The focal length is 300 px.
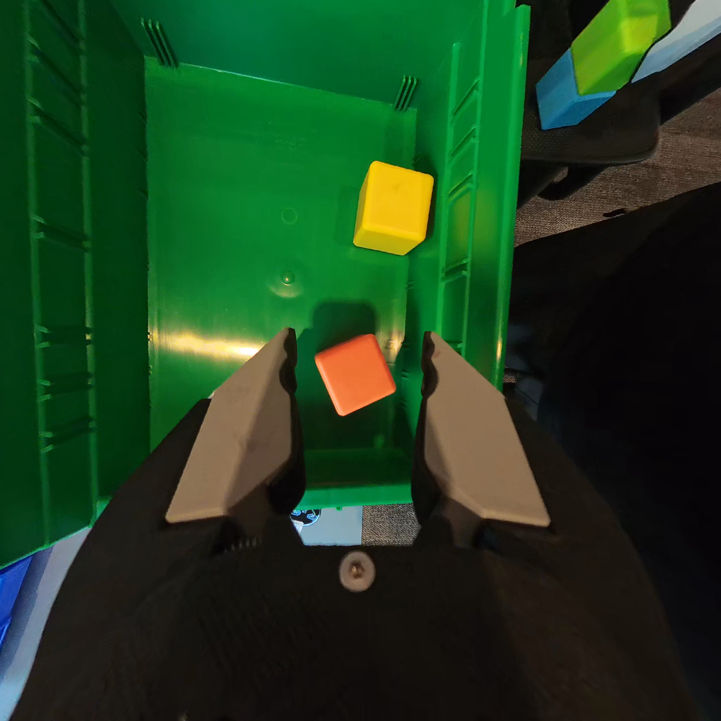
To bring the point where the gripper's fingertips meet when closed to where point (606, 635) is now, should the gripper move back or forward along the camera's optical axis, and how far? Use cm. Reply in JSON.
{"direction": "back", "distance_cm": 10.6}

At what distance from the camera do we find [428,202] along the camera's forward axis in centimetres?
19.1

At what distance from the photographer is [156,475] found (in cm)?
6.9

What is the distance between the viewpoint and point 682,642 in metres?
0.154

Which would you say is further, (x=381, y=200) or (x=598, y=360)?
(x=598, y=360)

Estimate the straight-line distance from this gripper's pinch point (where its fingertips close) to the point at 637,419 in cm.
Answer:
17.8

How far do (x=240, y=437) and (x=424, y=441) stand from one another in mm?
48

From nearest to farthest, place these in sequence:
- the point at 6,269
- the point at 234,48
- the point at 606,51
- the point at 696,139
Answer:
the point at 6,269 → the point at 234,48 → the point at 606,51 → the point at 696,139

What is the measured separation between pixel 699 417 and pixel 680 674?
16.9 cm

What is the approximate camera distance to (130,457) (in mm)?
193

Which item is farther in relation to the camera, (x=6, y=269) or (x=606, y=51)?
(x=606, y=51)

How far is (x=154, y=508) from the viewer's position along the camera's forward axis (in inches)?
2.46

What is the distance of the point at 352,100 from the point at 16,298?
23.0 cm

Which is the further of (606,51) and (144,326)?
(606,51)

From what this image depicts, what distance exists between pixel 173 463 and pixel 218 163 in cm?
21.3

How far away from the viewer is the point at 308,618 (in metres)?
0.045

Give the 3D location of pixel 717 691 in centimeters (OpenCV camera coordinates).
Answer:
(16.9, 15.7, 14.4)

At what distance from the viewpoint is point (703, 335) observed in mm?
165

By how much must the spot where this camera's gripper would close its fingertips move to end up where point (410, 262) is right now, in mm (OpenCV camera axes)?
(38, -60, 79)

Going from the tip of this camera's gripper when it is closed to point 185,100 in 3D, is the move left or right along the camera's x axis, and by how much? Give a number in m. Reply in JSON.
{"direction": "left", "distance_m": 0.114}

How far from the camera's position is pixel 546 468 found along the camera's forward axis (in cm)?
7.1

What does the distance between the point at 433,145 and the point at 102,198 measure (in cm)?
19.6

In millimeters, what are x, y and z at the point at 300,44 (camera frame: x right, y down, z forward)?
(-36, -191, 184)

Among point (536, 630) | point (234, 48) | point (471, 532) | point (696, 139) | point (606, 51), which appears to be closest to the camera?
point (536, 630)

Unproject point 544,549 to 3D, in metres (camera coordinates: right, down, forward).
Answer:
(0.034, 0.035, 0.056)

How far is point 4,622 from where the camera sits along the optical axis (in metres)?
0.273

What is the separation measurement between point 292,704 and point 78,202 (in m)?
0.208
